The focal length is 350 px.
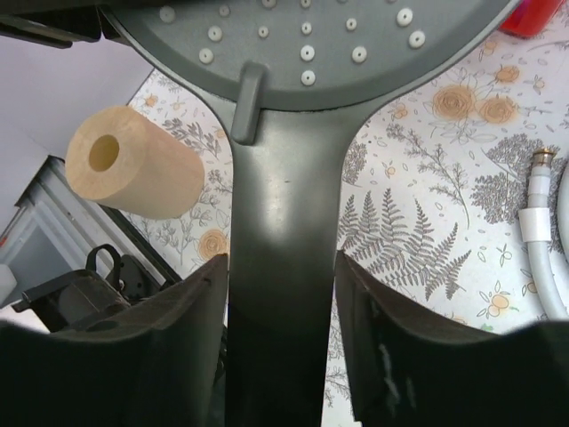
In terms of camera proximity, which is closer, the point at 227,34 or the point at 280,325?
the point at 227,34

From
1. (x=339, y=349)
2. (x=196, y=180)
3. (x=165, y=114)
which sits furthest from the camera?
(x=165, y=114)

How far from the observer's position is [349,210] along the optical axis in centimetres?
36.6

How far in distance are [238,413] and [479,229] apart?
28.2cm

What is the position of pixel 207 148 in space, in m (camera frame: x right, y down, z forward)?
(-0.098, -0.088, 0.444)

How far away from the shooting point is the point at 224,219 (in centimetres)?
41.4

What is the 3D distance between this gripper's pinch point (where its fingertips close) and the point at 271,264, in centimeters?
3.1

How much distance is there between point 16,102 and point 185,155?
0.257m

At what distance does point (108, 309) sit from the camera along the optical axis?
0.297 m

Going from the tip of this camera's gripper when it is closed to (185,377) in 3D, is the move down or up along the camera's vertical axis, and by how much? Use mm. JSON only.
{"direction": "down", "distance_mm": 22}

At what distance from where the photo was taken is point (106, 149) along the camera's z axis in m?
0.370

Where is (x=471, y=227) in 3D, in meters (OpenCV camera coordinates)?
(0.175, 0.009, 0.324)

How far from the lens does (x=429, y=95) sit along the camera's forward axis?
14.30 inches

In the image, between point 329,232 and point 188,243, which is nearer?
point 329,232

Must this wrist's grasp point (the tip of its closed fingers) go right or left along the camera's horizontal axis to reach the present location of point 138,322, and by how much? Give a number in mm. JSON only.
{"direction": "left", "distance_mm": 32}

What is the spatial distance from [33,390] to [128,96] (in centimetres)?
61.5

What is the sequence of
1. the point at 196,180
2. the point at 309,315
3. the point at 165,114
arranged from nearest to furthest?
the point at 309,315, the point at 196,180, the point at 165,114

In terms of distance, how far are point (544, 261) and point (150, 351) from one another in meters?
0.326

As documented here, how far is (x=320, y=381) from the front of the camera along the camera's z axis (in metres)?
0.129

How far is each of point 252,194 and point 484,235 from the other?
28.5 centimetres

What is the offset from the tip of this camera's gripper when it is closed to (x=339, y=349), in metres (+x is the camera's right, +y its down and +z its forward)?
(0.054, 0.109, 0.191)

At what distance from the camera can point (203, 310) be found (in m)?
0.107

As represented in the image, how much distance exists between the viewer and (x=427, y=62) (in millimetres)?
91

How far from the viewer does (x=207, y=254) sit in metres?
0.411

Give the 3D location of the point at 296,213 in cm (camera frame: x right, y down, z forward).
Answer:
(0.4, -0.1, 11.4)

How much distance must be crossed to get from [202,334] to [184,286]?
1.6cm
